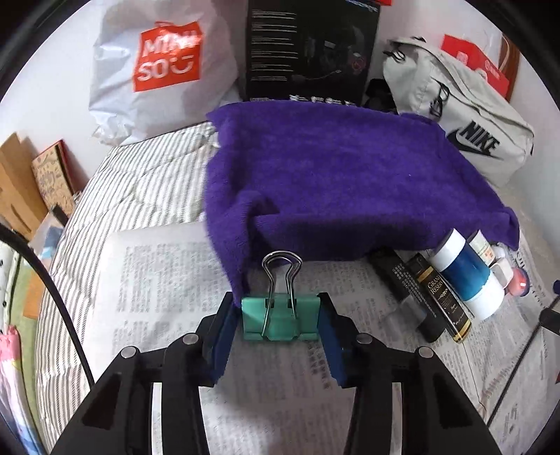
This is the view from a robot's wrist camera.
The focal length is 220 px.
**Which is at a greater distance from the camera, pixel (x=168, y=382) or pixel (x=105, y=202)?**
pixel (x=105, y=202)

**For pixel (x=103, y=227) and pixel (x=306, y=121), whose distance to the camera is larger?**
pixel (x=306, y=121)

**Estimate the camera's range to pixel (x=202, y=362). No need to be exact.**
7 cm

**What is the Euclidean distance between pixel (x=202, y=362) and pixel (x=306, y=121)? No need to be exact.**
27 cm

**Depth reading at pixel (x=350, y=112)? No need to be exact.**
24 cm

**Camera distance of pixel (x=293, y=245)? No need to be exact.**
12 cm

**What's the distance between pixel (x=293, y=245) and pixel (x=103, y=227)? No need to be exact.**
18 cm

